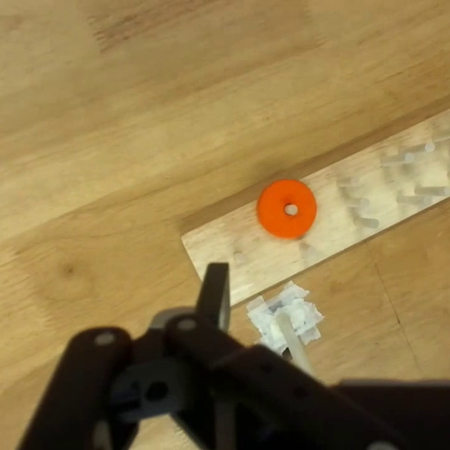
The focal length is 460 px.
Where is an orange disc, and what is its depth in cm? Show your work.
Location: (274, 218)
Edges: (255, 210), (317, 210)
Apparent size = 317 - 255 = 62 px
Physical size ≈ 3.9 cm
Distance from the camera = focal length * physical size / apparent size = 460 * 3.9 / 62 = 28.9 cm
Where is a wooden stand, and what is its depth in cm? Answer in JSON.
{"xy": [264, 269], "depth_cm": 29.1}
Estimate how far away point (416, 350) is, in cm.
32.7
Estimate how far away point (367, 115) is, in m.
0.310
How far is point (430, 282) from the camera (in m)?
0.326
